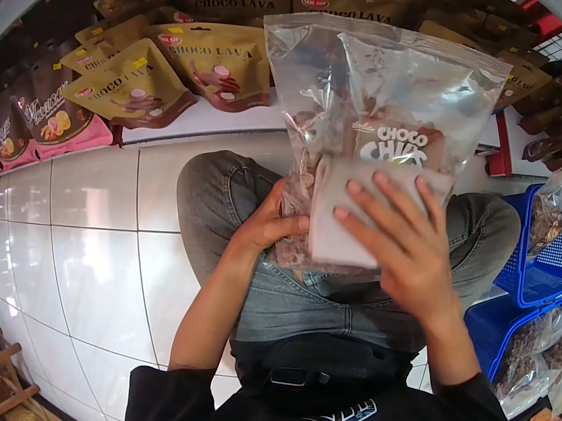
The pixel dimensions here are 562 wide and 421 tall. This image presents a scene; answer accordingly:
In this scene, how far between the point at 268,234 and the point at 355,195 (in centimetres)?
13.1

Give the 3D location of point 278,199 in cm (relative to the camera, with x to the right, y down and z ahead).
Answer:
(-0.3, -1.6, 34.9)

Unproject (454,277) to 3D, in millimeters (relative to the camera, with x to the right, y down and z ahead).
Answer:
(300, 117, 362)

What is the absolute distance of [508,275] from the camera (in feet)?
1.373

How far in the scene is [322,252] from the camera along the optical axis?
0.752 ft

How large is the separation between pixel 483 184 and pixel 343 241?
1.986ft

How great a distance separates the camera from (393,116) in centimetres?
23.1

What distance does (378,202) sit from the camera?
0.755 feet

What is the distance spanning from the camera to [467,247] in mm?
350

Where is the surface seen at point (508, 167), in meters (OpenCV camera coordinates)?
(0.606, -0.119, 0.480)

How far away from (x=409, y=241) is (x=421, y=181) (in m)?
0.069

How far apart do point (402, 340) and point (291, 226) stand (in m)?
0.329

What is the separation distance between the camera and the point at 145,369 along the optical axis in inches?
11.67

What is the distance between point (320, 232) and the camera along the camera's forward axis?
23.3 cm

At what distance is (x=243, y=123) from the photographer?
454mm

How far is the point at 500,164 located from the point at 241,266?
68.6 centimetres

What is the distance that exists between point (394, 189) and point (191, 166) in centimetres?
32.2

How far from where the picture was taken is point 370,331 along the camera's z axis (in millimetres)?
397
